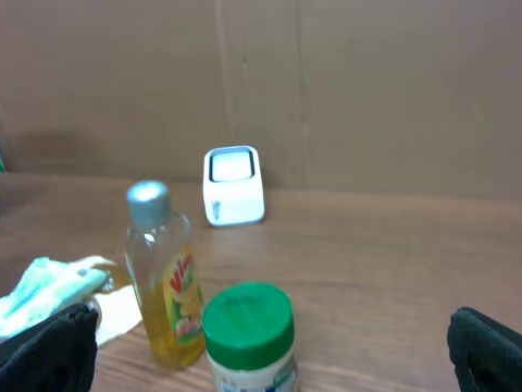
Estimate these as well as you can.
By how much, and which way, is the bottle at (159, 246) off to the side of the gripper?
0.095 metres left
Along the gripper's forward direction, how far do the fingertips have left to the bottle?
0.159 metres
